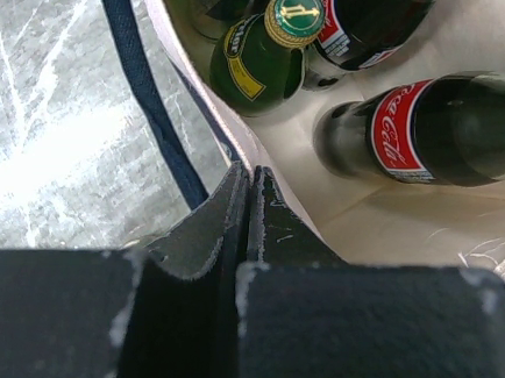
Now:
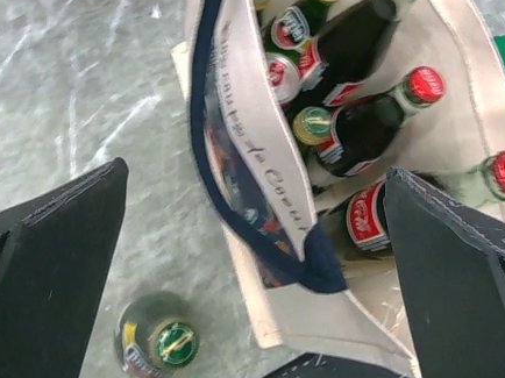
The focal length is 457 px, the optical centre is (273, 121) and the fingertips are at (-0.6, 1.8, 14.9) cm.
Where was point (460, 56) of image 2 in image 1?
out of view
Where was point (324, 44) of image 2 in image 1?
out of view
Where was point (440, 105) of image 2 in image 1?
out of view
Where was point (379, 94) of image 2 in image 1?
out of view
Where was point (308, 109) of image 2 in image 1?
out of view
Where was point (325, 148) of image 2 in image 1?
[325, 37]
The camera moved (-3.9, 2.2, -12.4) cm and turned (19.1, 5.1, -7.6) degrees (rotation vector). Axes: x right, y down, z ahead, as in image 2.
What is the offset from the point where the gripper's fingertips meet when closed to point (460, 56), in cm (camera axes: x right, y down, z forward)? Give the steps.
Match in image 1: out of view, so can't triangulate
Depth ≈ 35.2 cm
Right of the camera = (x − centre x) × depth / focal length = (460 − 273) × 35.2 / 457 = 14.4 cm
Down from the camera = (y − centre y) × depth / focal length = (56 − 121) × 35.2 / 457 = -5.0 cm
From the fingertips = (right, down, depth) − fingertips = (14.4, -5.0, 35.2) − (-0.6, 1.8, 14.9) = (15.0, -6.8, 20.3) cm
Between the fingers? no
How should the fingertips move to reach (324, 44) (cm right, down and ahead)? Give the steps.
Match in image 1: out of view, so can't triangulate
Depth ≈ 38.2 cm
Right of the camera = (x − centre x) × depth / focal length = (324 − 273) × 38.2 / 457 = 4.3 cm
Down from the camera = (y − centre y) × depth / focal length = (44 − 121) × 38.2 / 457 = -6.4 cm
From the fingertips = (right, down, depth) − fingertips = (4.3, -6.4, 38.2) − (-0.6, 1.8, 14.9) = (4.9, -8.2, 23.3) cm
Between the fingers? no
